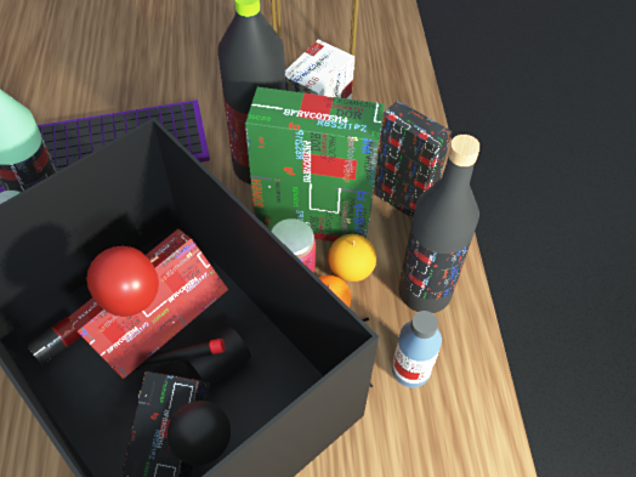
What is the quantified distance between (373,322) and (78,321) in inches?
15.11

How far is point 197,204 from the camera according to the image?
3.010 feet

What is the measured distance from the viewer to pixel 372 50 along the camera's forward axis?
1274 millimetres

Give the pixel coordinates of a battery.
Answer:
[54, 340]

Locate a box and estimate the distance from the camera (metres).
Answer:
(408, 157), 0.967 metres

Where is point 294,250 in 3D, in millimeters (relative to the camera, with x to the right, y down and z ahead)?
(-30, 16, 894)

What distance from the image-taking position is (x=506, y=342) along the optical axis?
162.6 centimetres

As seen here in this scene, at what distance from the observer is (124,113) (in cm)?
115.6

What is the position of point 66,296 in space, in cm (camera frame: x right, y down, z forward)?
(-35.0, 8.1, 97.0)

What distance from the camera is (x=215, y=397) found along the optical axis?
0.889m

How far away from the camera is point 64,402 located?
883mm

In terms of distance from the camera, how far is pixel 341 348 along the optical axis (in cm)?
79.5

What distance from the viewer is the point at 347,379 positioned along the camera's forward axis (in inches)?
28.48

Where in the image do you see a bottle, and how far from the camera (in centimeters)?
(248,71), 90.0 centimeters
